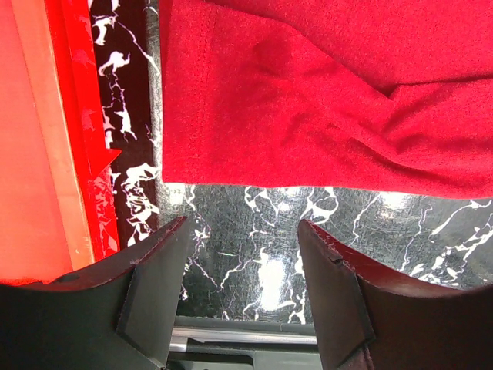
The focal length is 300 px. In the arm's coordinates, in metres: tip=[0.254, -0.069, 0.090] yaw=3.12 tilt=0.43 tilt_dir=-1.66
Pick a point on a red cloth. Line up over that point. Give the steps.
Red cloth: at (360, 94)
Where the gripper would land: (242, 174)
Error right in the picture ≈ 0.071 m
Error up in the picture ≈ 0.057 m
Picture right, in the arm's axes = (cos(yaw), sin(yaw)) = (cos(3.12), sin(3.12)) = (-1.000, 0.022)
Picture up, in the arm's axes = (-sin(yaw), cos(yaw)) = (-0.022, -1.000)
Move = error right × picture right + error up × picture up = 0.071 × (-1.000, 0.022) + 0.057 × (-0.022, -1.000) = (-0.072, -0.055) m
New position = tip + move = (0.254, -0.069) + (-0.072, -0.055) = (0.182, -0.124) m
Distance to move = √((-0.072)² + (-0.055)²) = 0.091 m
Already lined up (within 0.02 m)? 0.091 ≥ 0.02, so no
